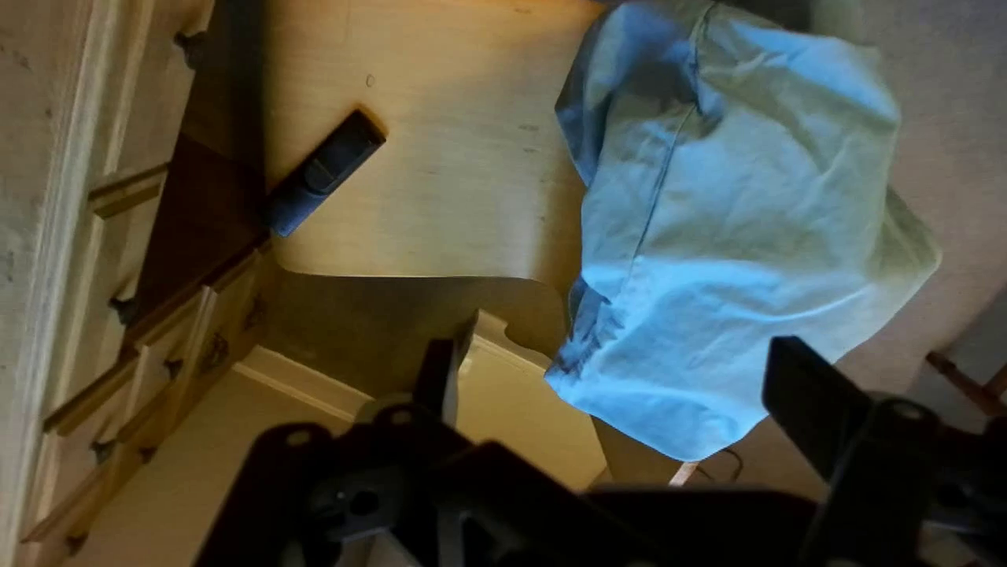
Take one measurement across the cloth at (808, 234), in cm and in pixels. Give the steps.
Physical size ≈ 21.7 cm
Edge pixels: (582, 225), (932, 240)
Size in the image = √((932 - 582)² + (240 - 225)²) = 350 px
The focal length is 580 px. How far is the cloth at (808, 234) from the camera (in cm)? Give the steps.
Depth = focal length × physical size / size in the image = 580 × 21.7 / 350 = 36.0 cm
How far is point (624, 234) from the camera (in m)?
0.344
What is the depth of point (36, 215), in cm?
41.8
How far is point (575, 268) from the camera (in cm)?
72.3
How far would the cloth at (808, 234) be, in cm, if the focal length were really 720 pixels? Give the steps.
Depth = focal length × physical size / size in the image = 720 × 21.7 / 350 = 44.6 cm
